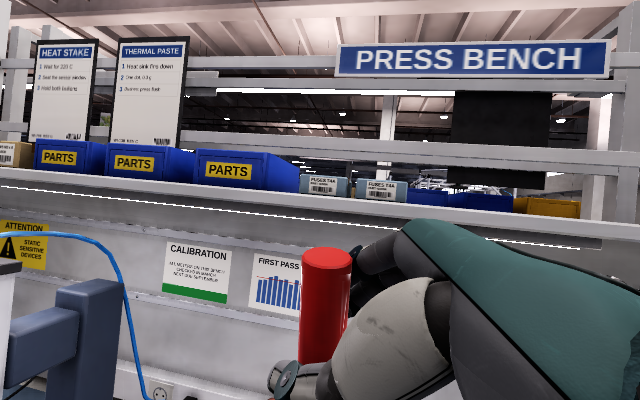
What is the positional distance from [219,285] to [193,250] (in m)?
0.115

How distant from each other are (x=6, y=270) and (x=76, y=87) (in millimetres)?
674

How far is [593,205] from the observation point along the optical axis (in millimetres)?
10184

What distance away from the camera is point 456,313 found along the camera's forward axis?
0.067 meters

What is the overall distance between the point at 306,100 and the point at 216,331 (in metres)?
15.469

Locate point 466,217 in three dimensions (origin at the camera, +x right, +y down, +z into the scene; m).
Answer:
(0.181, 0.022, 0.340)

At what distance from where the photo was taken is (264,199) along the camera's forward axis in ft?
1.285

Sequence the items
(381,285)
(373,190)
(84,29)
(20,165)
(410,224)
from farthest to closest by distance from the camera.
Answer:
(84,29) → (20,165) → (373,190) → (381,285) → (410,224)

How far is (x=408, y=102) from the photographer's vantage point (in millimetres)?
14667

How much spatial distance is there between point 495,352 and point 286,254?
0.639 meters

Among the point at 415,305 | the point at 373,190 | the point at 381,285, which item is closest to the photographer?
the point at 415,305

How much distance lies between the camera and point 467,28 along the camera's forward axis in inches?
333.25

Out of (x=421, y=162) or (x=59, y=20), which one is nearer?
(x=421, y=162)

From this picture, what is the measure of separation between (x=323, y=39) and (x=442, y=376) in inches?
442.35

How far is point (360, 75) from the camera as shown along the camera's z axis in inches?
25.65

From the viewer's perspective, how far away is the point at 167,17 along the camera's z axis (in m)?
8.042

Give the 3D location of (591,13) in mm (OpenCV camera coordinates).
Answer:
(7288, -5006, 7408)

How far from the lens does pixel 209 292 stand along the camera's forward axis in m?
0.710

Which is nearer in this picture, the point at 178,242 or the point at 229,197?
the point at 229,197

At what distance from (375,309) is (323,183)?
31.7 centimetres

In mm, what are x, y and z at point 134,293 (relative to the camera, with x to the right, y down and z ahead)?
(-502, 253, 747)

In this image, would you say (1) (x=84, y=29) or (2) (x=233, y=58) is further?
(1) (x=84, y=29)

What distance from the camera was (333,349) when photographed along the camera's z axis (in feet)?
0.492
